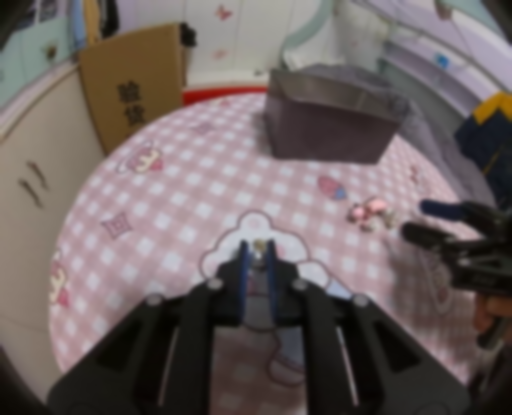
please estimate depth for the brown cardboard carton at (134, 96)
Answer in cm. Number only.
64.4
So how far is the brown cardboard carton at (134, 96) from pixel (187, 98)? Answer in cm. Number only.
47.2
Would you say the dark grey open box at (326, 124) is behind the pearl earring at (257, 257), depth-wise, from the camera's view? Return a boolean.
true
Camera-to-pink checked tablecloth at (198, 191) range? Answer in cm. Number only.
16.0
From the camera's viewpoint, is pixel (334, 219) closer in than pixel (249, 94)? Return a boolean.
true
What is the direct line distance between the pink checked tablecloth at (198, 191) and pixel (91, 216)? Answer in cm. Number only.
10.4
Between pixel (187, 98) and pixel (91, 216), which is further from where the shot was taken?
pixel (187, 98)
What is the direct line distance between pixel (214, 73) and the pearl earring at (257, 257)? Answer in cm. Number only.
147.8
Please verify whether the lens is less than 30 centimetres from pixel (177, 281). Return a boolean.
true
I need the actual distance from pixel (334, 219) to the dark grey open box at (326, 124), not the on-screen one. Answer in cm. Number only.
8.7
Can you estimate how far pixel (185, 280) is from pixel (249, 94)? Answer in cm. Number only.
28.2
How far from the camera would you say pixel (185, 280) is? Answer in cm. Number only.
11.5
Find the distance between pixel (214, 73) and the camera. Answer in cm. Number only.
122.1
